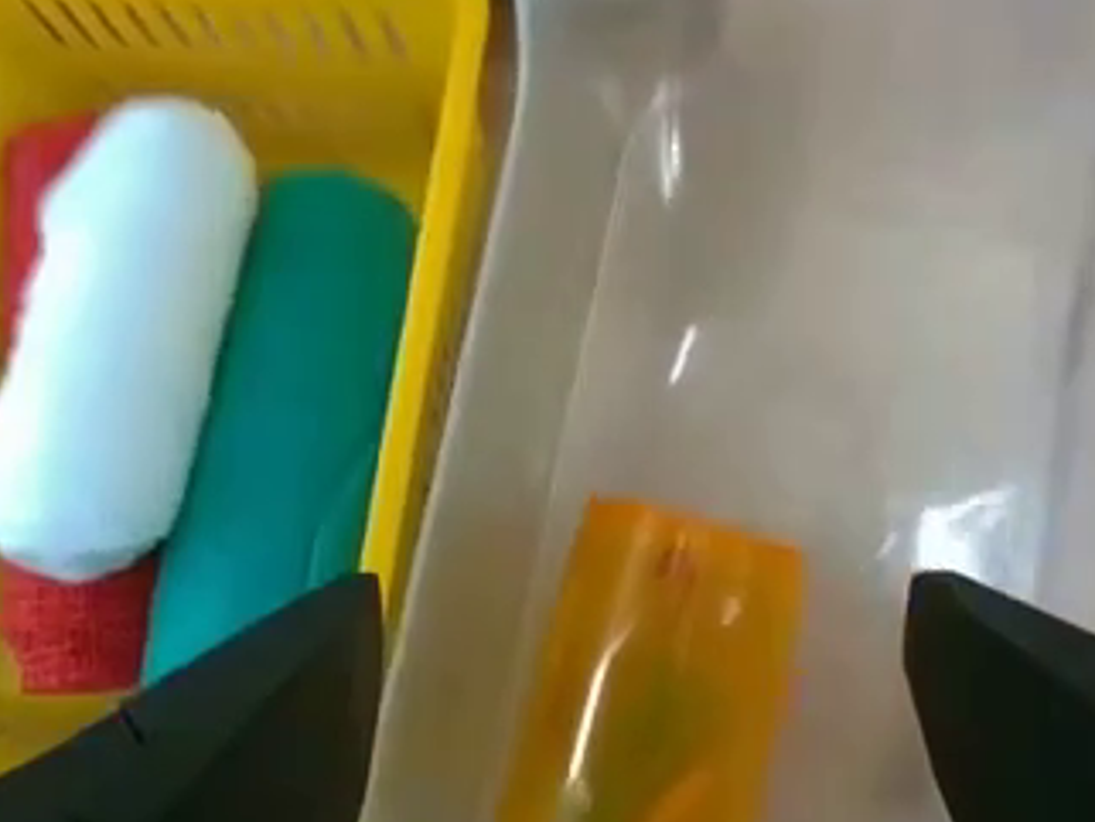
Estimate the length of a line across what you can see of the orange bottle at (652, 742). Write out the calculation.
Actual size ≈ 4.0 cm
Edges: (525, 706), (765, 774)
Apparent size = sqrt((765 - 525)^2 + (774 - 706)^2) = 249 px
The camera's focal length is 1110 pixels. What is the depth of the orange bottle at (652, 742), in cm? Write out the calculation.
Depth = focal length * actual size / apparent size = 1110 * 4.0 / 249 = 17.8 cm
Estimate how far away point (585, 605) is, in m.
0.182
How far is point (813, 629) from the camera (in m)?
0.205
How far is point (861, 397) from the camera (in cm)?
21.1
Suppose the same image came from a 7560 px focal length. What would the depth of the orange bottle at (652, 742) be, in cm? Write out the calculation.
Depth = focal length * actual size / apparent size = 7560 * 4.0 / 249 = 121.4 cm
